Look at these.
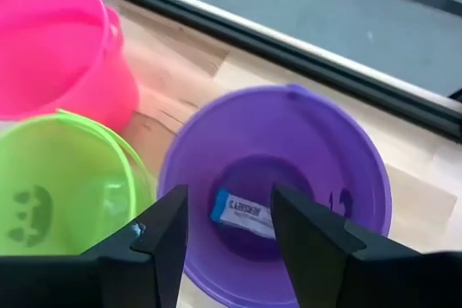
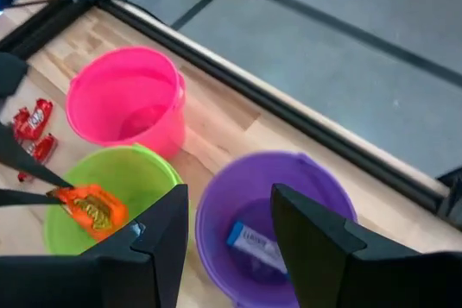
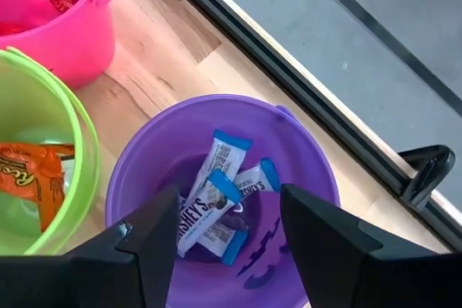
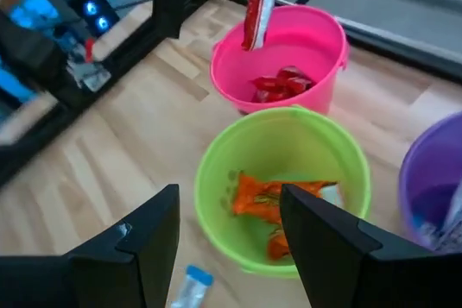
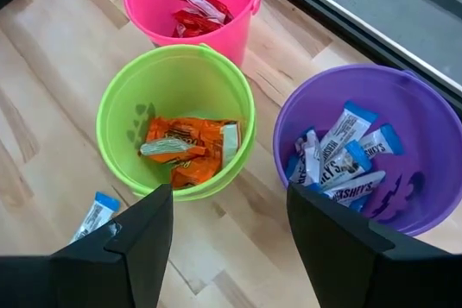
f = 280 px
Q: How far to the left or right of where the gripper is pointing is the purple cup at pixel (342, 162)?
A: Approximately 12.7 centimeters to the right.
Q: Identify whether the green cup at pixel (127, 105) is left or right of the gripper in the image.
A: Going by the photo, left.
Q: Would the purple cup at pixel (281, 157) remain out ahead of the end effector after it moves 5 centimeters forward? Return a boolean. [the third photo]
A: true
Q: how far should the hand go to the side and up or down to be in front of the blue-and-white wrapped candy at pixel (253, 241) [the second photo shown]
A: 4.3 centimeters to the right and 16.9 centimeters down.
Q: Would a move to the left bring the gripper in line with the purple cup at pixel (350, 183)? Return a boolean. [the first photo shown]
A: false
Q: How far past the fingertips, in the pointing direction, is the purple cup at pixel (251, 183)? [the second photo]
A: About 20.7 centimeters along the axis.
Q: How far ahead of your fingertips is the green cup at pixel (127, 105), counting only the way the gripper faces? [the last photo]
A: Roughly 20.2 centimeters.
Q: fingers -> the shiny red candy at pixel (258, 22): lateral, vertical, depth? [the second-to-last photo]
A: Should be 3.6 centimeters to the right, 7.8 centimeters up and 20.7 centimeters forward.
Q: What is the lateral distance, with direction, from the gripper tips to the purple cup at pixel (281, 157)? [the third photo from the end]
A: Estimate: 4.6 centimeters to the right.
